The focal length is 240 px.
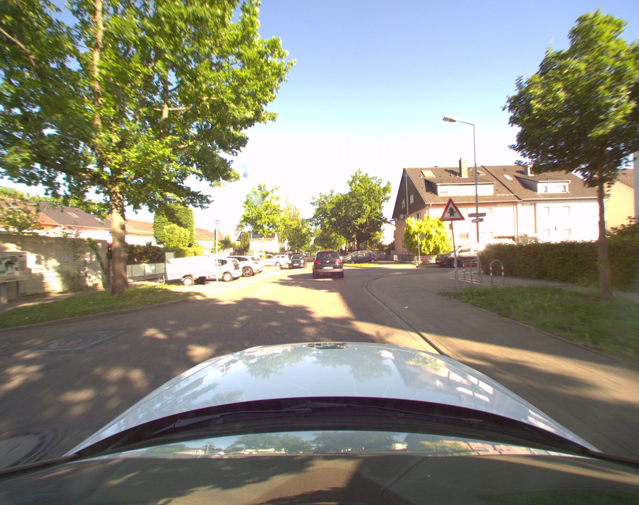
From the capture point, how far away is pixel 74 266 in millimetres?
11137

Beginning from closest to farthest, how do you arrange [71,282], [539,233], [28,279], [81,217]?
[28,279] → [71,282] → [539,233] → [81,217]

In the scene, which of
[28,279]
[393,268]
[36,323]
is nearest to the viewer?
[36,323]

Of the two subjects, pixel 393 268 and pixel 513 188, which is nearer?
pixel 393 268

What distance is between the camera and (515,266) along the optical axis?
11165mm

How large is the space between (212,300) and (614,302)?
10.6 metres

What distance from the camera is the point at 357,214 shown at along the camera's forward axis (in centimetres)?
3651

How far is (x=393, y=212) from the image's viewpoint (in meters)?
38.7

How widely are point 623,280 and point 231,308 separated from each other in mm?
11481

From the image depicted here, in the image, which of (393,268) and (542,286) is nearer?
(542,286)

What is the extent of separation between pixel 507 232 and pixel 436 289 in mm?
26987

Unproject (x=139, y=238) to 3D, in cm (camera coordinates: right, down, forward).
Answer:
(-3044, -205, 3956)

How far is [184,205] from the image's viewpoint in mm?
12972

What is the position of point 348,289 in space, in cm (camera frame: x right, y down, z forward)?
(104, 157, 1003)

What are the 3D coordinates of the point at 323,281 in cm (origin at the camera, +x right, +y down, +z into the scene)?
(-3, 158, 1265)

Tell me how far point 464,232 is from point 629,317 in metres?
26.5

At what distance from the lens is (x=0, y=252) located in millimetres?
8389

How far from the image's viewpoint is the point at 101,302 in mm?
7692

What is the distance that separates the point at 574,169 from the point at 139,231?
49.7m

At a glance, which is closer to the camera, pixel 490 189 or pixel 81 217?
pixel 490 189

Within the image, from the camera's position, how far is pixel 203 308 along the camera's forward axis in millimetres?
7137

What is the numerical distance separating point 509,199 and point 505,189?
87.3 inches

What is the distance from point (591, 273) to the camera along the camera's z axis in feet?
25.8
